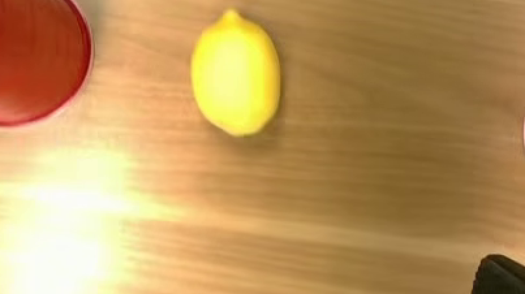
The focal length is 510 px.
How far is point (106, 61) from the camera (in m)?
0.308
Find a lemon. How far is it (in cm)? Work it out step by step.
Position in the image: (236, 74)
Endpoints: (236, 11), (236, 135)
Span in pixels = 135 - 11 = 124 px
Real span ≈ 6.8 cm
Distance from the camera = focal length · real span / span in pixels = 510 · 6.8 / 124 = 28.0 cm
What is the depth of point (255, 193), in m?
0.312
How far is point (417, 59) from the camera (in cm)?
31.9
